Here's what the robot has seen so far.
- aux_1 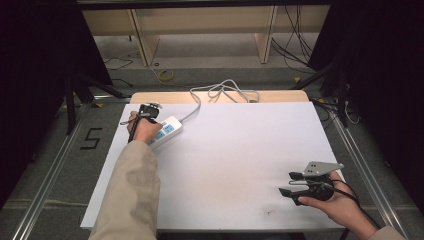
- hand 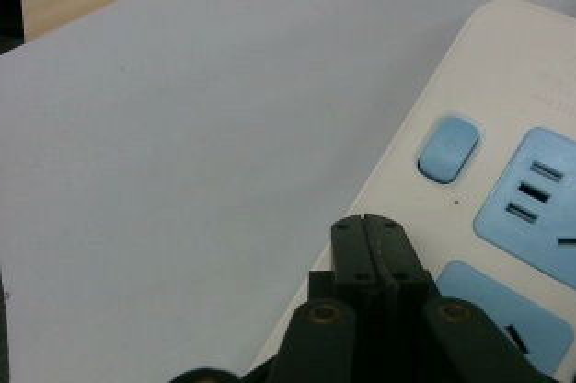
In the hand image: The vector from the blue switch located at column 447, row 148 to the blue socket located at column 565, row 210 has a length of 3.4 cm.
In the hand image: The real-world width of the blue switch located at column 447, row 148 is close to 1.3 cm.
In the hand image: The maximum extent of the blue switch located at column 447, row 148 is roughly 1.9 cm.
